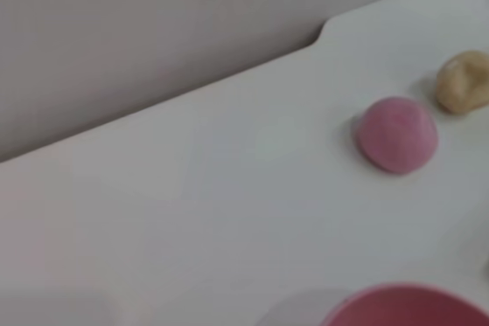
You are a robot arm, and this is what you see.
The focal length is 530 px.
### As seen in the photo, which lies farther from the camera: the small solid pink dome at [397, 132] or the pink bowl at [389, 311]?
The small solid pink dome.

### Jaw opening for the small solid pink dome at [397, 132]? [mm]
63 millimeters.

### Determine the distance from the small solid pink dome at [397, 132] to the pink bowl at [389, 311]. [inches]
6.3 inches.

